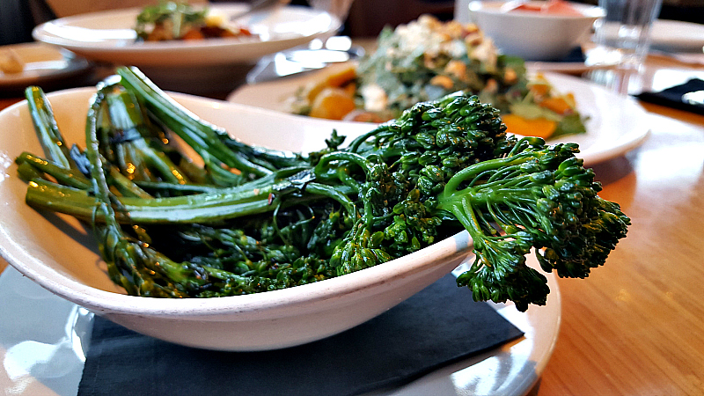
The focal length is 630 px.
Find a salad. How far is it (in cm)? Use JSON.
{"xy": [439, 76], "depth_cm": 40.9}
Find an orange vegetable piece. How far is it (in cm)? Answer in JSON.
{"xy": [529, 126], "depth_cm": 36.0}
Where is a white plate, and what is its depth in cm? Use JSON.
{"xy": [590, 99], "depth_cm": 39.1}
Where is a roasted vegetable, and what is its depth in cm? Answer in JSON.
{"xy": [325, 200], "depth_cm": 21.5}
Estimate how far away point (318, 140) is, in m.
0.271
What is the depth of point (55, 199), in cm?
22.3
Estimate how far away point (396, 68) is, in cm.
42.1
